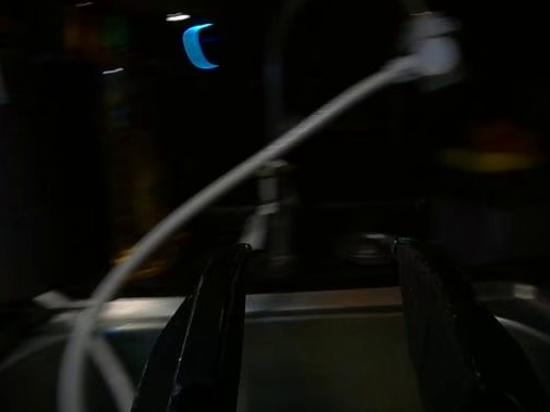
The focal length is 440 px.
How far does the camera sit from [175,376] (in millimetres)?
64

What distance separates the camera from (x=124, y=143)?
441mm

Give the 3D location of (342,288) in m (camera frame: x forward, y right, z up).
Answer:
(0.461, 0.071, -0.087)

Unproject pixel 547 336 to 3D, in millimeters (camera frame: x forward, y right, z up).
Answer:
(390, 247, -119)

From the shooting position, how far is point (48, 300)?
452mm

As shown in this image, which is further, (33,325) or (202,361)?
(33,325)

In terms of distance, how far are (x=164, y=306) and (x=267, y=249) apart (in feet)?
0.400

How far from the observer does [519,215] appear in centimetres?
45.6

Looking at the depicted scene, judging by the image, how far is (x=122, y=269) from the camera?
0.336 metres

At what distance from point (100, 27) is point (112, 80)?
89mm

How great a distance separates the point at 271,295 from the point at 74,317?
7.81 inches

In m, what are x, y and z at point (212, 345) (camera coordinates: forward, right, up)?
(0.069, -0.010, -0.022)

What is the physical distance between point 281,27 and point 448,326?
39.7 centimetres

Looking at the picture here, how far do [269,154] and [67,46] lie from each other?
292mm

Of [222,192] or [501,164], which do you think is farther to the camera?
[501,164]

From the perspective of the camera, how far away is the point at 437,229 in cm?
51.0

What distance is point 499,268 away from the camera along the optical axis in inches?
18.37

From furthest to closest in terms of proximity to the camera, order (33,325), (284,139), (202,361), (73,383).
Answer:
(33,325)
(284,139)
(73,383)
(202,361)

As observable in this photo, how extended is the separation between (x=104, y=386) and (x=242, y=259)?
40.8 centimetres

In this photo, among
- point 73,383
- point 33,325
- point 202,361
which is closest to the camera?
point 202,361

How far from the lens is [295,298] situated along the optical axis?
17.91 inches

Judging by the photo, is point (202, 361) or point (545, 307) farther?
point (545, 307)

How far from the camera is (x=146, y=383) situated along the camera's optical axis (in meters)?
0.065
